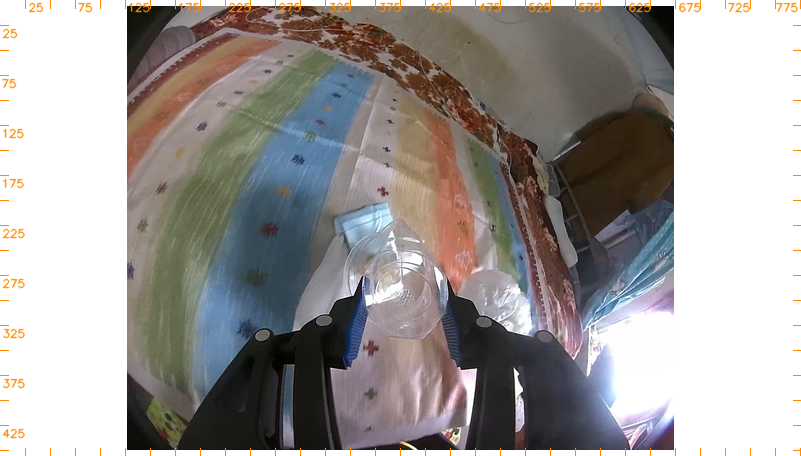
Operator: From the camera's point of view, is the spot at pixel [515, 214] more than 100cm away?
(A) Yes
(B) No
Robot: (B)
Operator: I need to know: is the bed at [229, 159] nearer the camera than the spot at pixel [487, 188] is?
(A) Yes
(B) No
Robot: (A)
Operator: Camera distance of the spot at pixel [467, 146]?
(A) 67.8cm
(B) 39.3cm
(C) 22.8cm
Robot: (A)
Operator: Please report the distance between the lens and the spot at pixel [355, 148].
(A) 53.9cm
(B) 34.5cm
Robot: (B)
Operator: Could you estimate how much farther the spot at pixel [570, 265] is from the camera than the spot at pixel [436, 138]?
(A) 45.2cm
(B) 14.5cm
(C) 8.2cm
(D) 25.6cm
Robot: (D)
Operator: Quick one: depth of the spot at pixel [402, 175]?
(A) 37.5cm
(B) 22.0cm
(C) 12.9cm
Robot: (A)
